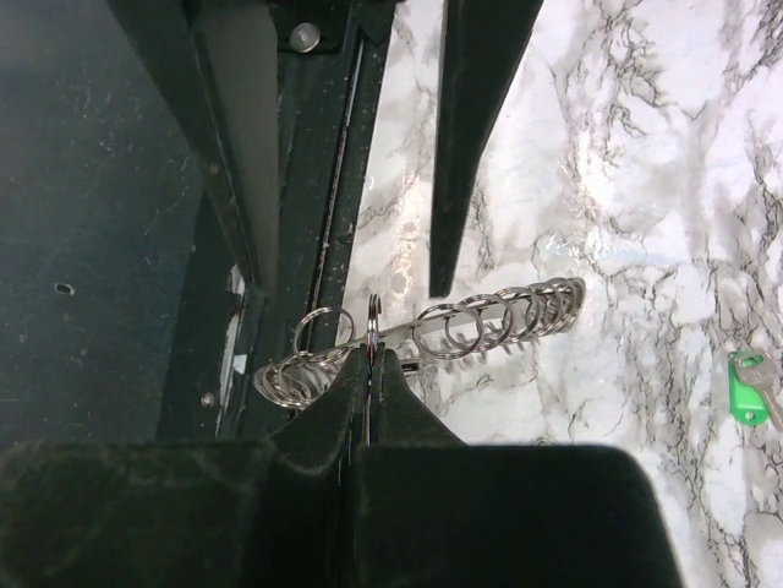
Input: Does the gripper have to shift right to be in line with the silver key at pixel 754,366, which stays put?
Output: Yes.
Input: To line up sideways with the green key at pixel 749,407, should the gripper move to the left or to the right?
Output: Right.
